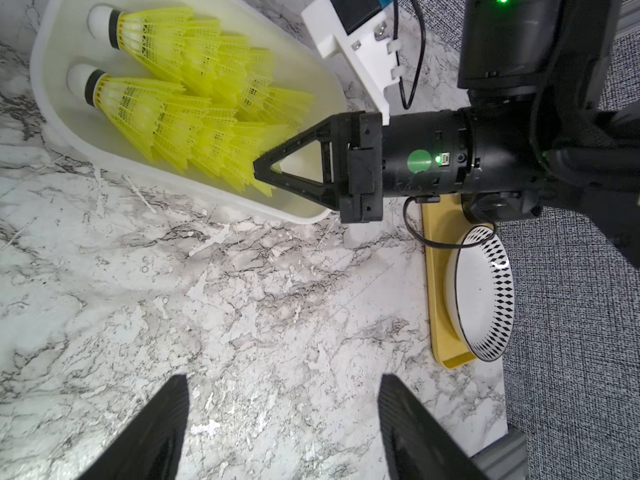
<question>Compute the distance along the gripper's forward axis from the finger tips to the white storage box located at column 45, row 44.</question>
<answer>Roughly 5.6 inches.</answer>
<question>Does the white storage box located at column 45, row 44 appear on the left or right relative to the tool tip?</question>
<answer>Left.</answer>
<question>Please tell me how far I should go up or down in the gripper's frame to center on the white storage box located at column 45, row 44.</question>
<answer>3.9 inches up.</answer>
